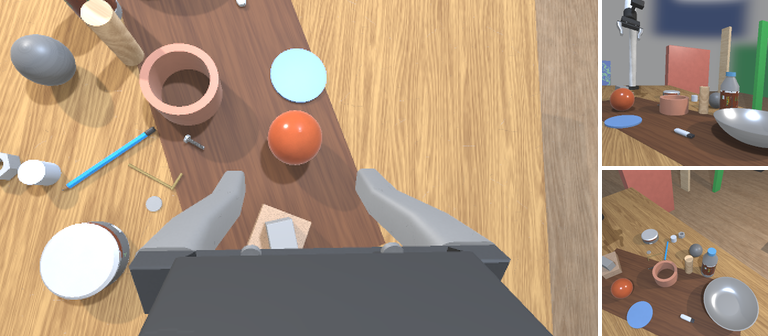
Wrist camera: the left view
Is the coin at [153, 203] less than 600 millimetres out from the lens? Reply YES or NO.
YES.

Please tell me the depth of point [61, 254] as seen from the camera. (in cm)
27.5 centimetres.

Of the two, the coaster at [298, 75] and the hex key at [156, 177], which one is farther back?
Probably the coaster.

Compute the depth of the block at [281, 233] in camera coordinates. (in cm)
It's roughly 29.7 centimetres from the lens.

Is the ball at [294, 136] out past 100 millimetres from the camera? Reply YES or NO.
YES.

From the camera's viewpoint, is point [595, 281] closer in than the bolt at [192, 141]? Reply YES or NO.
NO.

